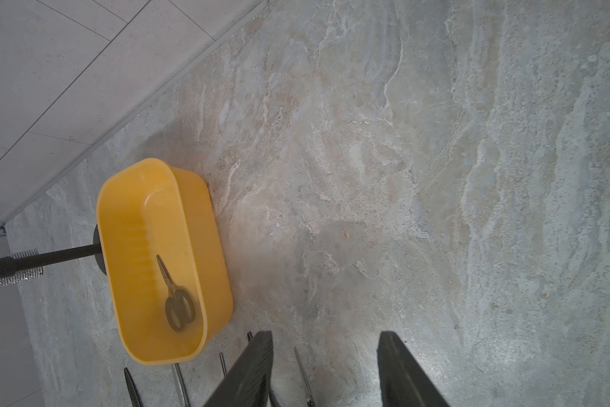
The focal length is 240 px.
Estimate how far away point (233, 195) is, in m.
0.36
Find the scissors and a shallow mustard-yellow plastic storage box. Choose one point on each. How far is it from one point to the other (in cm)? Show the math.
Scissors: pixel (180, 310), depth ≈ 38.6 cm
Shallow mustard-yellow plastic storage box: pixel (156, 216), depth ≈ 40.6 cm
Difference across the image ≈ 14.7 cm
Depth difference = 40.6 − 38.6 = 2.0 cm
Distance = √(difference across the image² + depth difference²) = √(14.7² + 2.0²) = 14.8 cm
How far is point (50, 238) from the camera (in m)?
0.52
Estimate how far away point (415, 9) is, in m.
0.27
